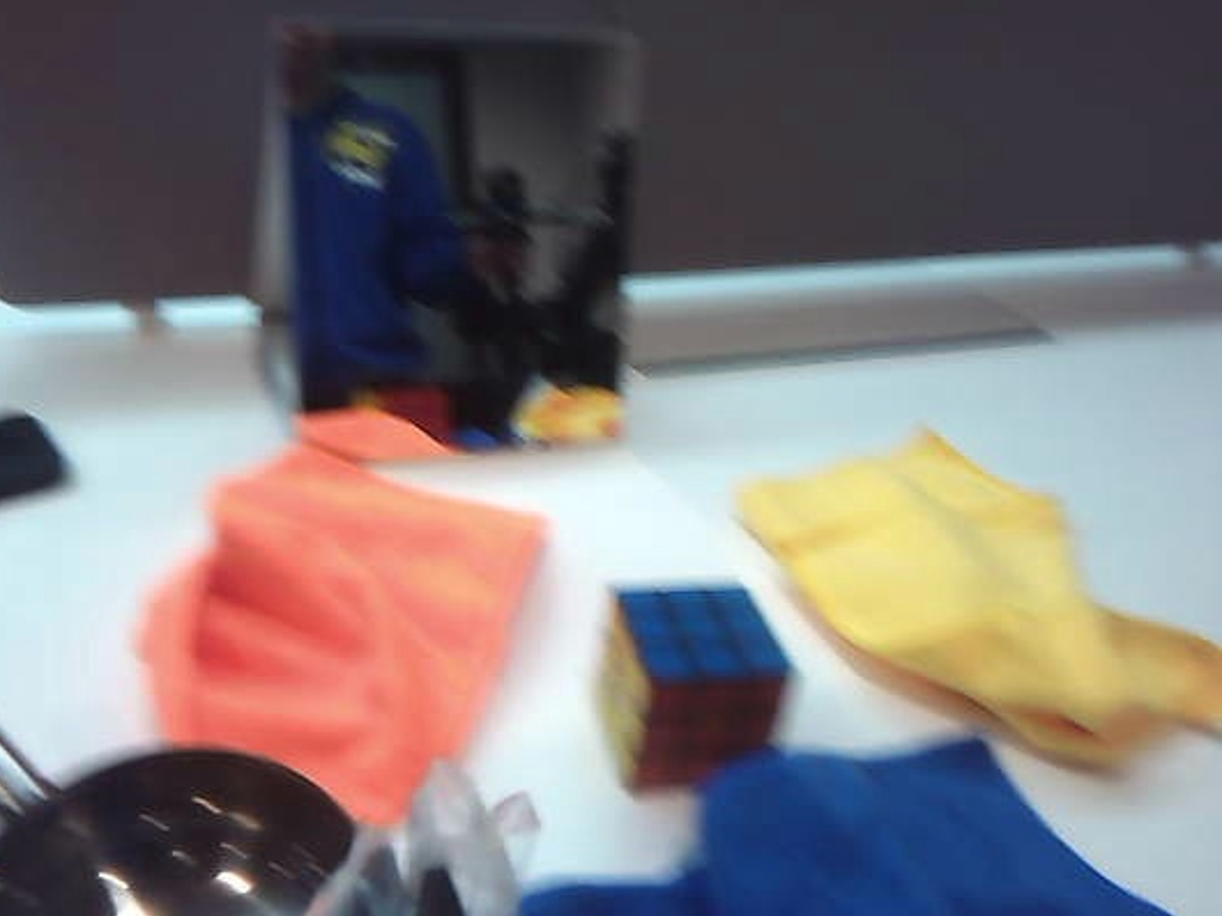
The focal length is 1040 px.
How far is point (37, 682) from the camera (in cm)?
42.1
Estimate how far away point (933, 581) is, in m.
0.48
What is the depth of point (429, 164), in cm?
55.9
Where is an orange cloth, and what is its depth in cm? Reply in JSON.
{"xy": [330, 645], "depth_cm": 42.9}
